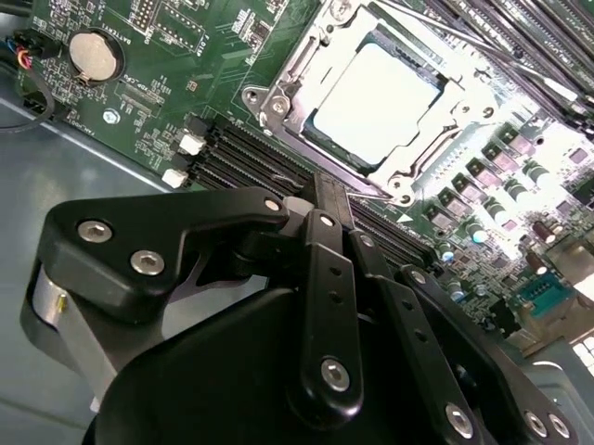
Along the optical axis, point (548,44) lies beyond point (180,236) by 6.8 centimeters.
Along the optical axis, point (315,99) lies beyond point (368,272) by 5.5 centimeters.
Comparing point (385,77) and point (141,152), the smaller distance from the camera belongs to point (385,77).
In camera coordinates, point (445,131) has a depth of 17.1 centimeters.
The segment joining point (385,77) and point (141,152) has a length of 12.5 centimeters.
